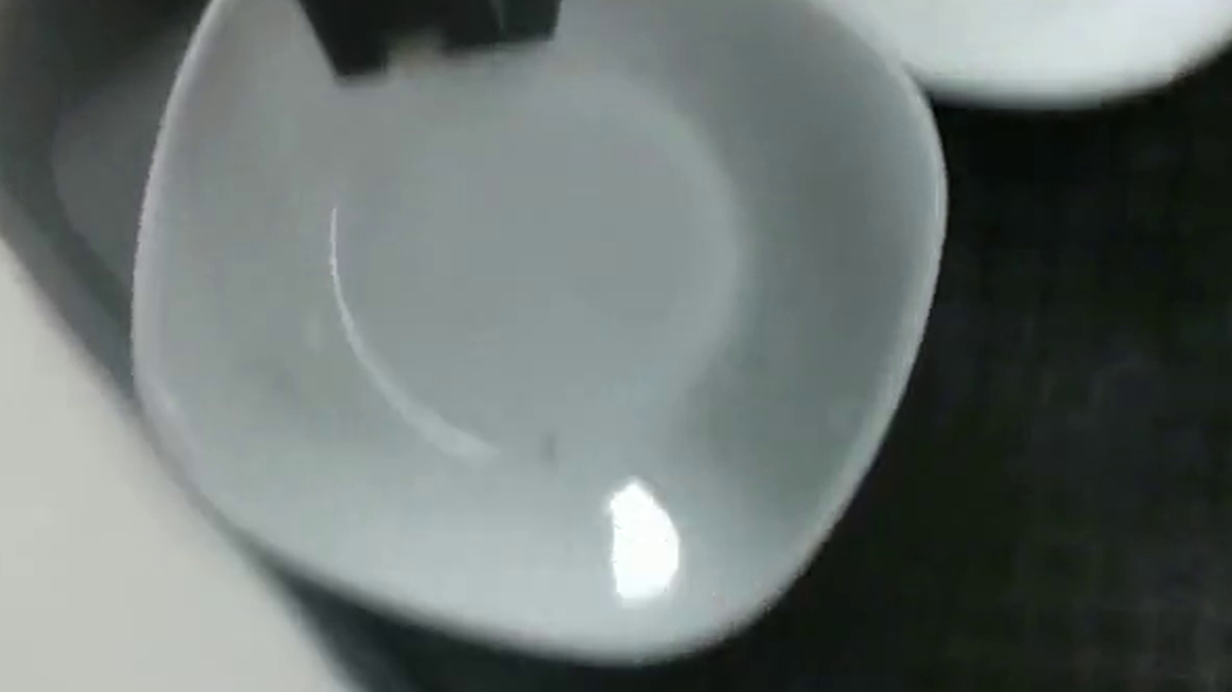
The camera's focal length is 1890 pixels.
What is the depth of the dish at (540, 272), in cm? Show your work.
Actual size ≈ 13.3 cm
Opposite edges: (164, 129), (903, 384)
Apparent size = √((903 - 164)² + (384 - 129)²) = 782 px
Distance = focal length × actual size / apparent size = 1890 × 13.3 / 782 = 32.1 cm
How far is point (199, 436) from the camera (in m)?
0.332
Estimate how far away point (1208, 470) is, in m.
0.336
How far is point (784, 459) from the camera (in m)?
0.331
